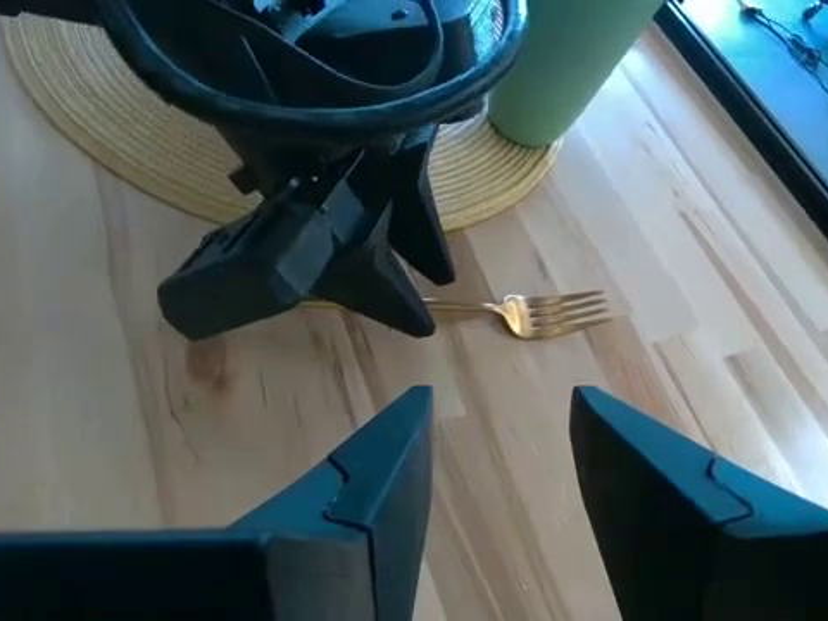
What horizontal-and-vertical displacement aligns the gripper with the green cup at 582,31?
Answer:
Right 5.7 centimetres, then up 9.2 centimetres
Is the fork at 540,318 leftward or rightward of the gripper?
Answer:
Right
Distance from the jaw tips to the green cup at 582,31 along the approach axis?
Answer:
About 24.4 centimetres
Forward distance along the approach axis, fingertips to the fork at 540,318?
Answer:
About 20.0 centimetres
